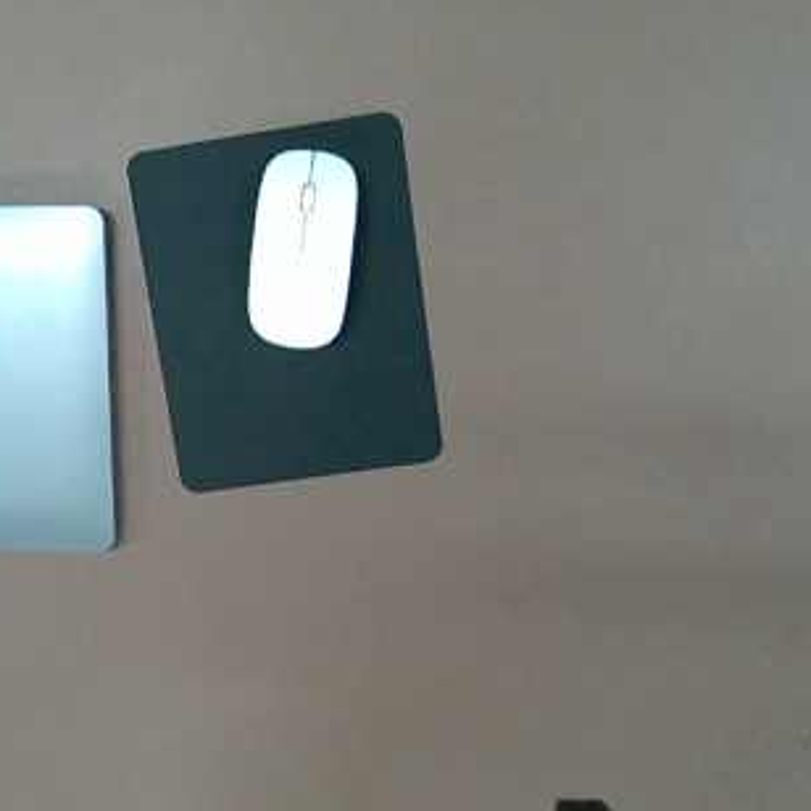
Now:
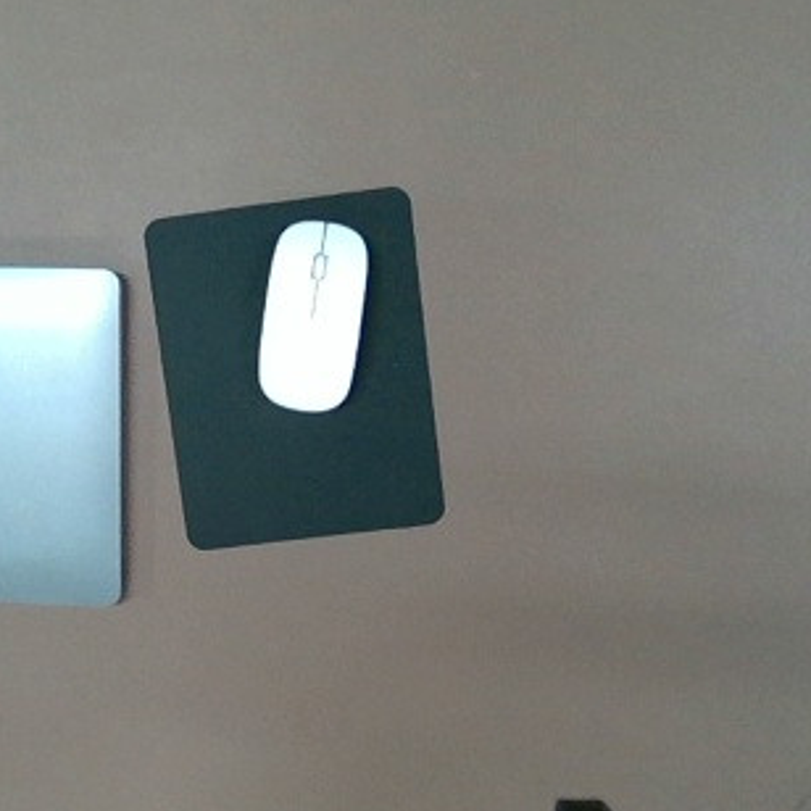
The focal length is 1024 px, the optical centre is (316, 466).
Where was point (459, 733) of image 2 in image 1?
[462, 674]
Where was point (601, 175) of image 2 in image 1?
[600, 94]
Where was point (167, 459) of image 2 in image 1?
[158, 401]
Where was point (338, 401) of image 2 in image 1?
[330, 337]
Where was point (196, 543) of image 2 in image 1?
[189, 486]
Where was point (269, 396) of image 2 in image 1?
[260, 333]
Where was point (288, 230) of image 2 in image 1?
[275, 160]
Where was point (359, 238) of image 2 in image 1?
[349, 166]
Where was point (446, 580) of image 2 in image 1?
[446, 519]
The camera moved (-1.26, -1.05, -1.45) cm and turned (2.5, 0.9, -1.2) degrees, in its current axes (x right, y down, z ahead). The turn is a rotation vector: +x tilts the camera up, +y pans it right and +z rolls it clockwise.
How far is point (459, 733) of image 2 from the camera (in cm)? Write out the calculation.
Match in image 1: (462, 674)
Lens distortion: small
Corrected for the turn = (462, 674) rotated by (-2.5, -0.9, 1.2) degrees = (442, 723)
Parallax in x = 442 − 459 = -17 px
Pixels from centre = 442 − 316 = 126 px
Depth = (focal length × move right − pixels from centre × move ahead) ÷ parallax = (1024 × (-1.26) − 126 × (-1.45)) ÷ (-17) = (-1290.24 − (-182.7)) ÷ (-17) = -1107.54 ÷ (-17) = 65.1 cm
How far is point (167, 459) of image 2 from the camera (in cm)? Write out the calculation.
Match in image 1: (158, 401)
Lens distortion: small
Corrected for the turn = (158, 401) rotated by (-2.5, -0.9, 1.2) degrees = (143, 442)
Parallax in x = 143 − 167 = -24 px
Pixels from centre = 143 − 316 = -173 px
Depth = (focal length × move right − pixels from centre × move ahead) ÷ parallax = (1024 × (-1.26) − (-173) × (-1.45)) ÷ (-24) = (-1290.24 − 250.85) ÷ (-24) = -1541.09 ÷ (-24) = 64.2 cm
